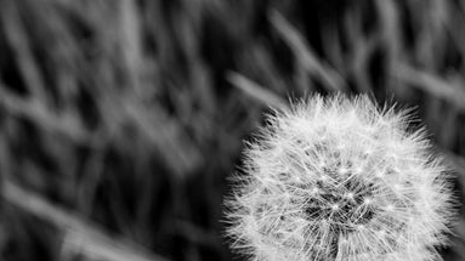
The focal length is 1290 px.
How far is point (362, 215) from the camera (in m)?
0.244
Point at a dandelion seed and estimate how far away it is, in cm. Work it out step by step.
Position in the image: (341, 203)
Edge pixels: (244, 171), (446, 239)
Apparent size = sqrt((446 - 244)^2 + (239 - 171)^2) = 213 px
True size: about 4.1 cm
Depth = focal length * true size / apparent size = 1290 * 4.1 / 213 = 24.8 cm
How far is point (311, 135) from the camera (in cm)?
26.0
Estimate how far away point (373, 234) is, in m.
0.244
